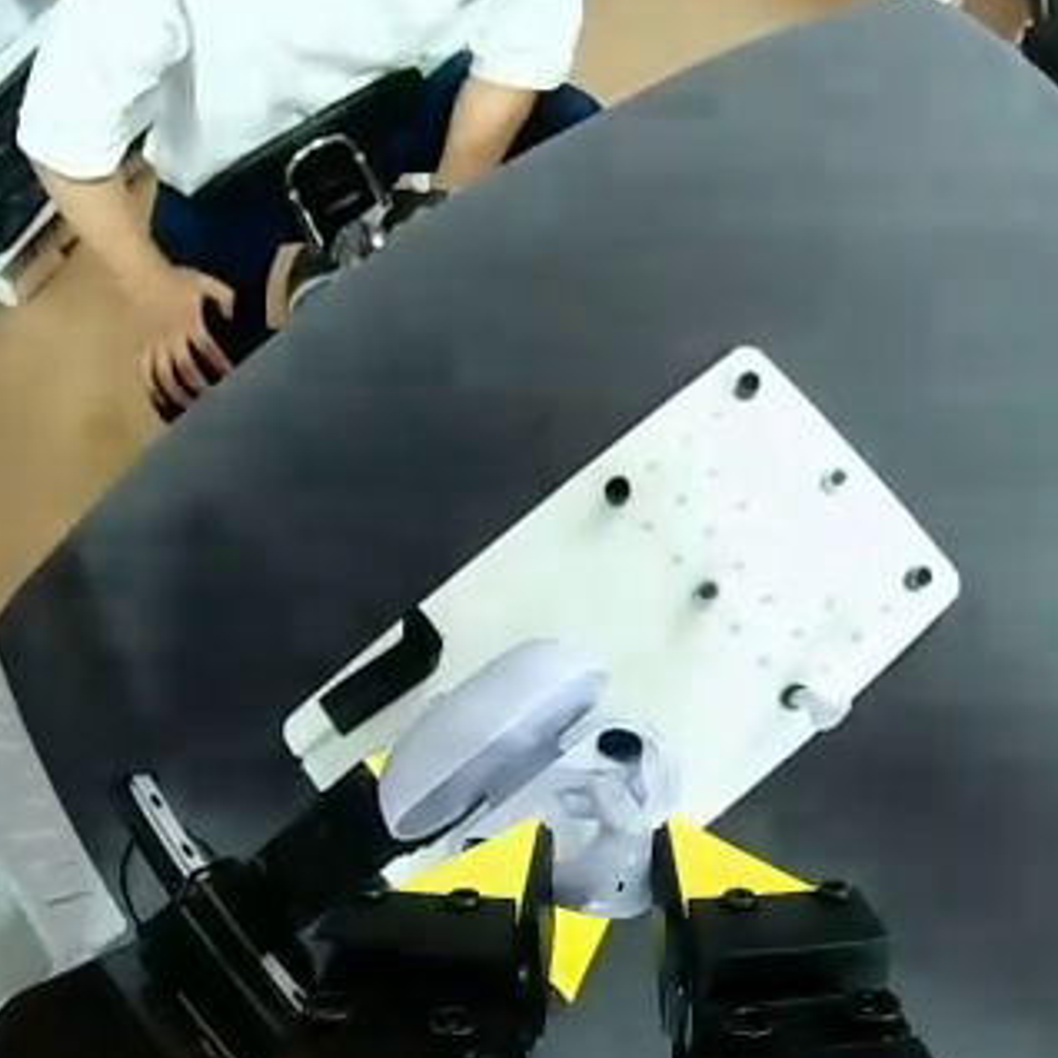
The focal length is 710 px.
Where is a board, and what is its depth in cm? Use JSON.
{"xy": [700, 550], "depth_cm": 31.6}
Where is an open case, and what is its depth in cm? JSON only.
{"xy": [593, 800], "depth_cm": 11.7}
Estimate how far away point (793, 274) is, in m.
0.343
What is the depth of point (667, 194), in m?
0.353
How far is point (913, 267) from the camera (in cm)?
34.3
